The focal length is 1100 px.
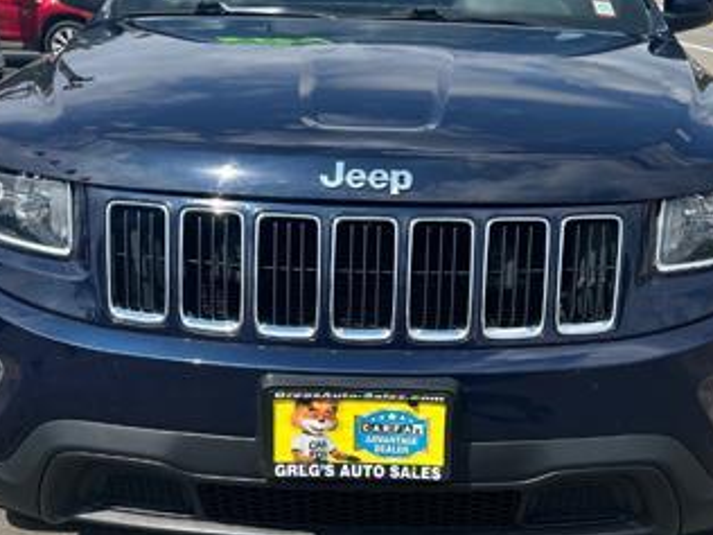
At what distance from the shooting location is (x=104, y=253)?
2271 millimetres

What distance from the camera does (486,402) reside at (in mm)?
2158

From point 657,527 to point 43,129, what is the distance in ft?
5.21

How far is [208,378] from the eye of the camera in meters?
2.18

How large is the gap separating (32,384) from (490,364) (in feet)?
3.08

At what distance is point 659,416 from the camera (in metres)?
2.23

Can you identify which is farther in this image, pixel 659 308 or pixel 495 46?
pixel 495 46

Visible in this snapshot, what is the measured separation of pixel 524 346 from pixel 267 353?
517mm

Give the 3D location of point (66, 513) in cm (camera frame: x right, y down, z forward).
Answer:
(-62, 53, 240)

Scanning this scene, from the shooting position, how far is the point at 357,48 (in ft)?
9.42

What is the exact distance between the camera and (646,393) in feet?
7.22

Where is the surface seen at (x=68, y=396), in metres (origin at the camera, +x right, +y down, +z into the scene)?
(-0.58, 0.26, 2.25)

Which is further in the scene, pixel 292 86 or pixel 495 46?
pixel 495 46

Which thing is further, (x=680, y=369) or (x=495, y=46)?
(x=495, y=46)

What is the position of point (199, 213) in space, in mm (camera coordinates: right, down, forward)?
(-313, -109, 2221)

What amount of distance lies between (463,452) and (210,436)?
50 cm

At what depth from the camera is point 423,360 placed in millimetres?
2173

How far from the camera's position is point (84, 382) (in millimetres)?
2236

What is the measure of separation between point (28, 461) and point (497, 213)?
3.65 feet

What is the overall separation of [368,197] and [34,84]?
1.06 m

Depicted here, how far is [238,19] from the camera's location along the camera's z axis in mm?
3340
